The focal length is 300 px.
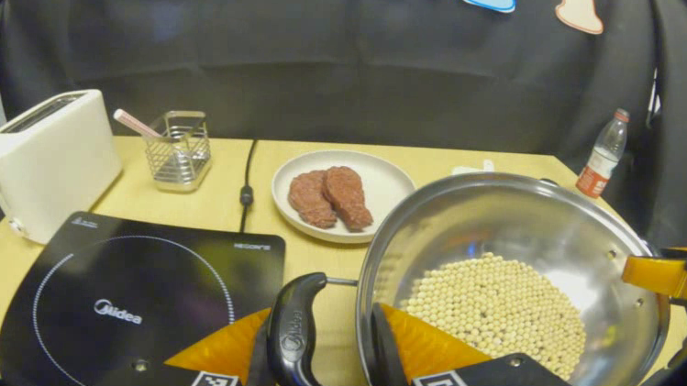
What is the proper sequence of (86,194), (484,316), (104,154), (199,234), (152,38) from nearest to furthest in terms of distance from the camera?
(484,316)
(199,234)
(86,194)
(104,154)
(152,38)

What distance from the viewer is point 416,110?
2.026ft

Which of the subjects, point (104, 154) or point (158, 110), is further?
point (158, 110)

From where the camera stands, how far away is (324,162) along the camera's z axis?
0.509m

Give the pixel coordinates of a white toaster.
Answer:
[46, 162]

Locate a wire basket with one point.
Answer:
[179, 148]

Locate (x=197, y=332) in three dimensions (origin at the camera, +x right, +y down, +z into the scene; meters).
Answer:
(-0.116, 0.134, 0.194)

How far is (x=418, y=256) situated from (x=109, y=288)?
0.931 ft

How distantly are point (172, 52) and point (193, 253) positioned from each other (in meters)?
0.470

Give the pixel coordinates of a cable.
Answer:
(246, 189)

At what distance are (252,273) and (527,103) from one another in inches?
29.64

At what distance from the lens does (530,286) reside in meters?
0.218

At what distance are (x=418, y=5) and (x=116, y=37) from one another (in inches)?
25.38

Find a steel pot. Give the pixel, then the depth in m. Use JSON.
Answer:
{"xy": [550, 231], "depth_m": 0.240}

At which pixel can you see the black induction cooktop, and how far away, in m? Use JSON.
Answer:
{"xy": [138, 286], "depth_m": 0.213}

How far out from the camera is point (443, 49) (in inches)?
20.85

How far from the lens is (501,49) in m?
0.529

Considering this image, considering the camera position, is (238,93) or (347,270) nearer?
(347,270)

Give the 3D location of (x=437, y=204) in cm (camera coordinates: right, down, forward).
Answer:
(7.4, 1.1, 22.3)

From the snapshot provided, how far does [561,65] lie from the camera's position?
0.550 meters

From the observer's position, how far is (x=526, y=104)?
62.2cm

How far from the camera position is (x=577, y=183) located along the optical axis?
1.571ft
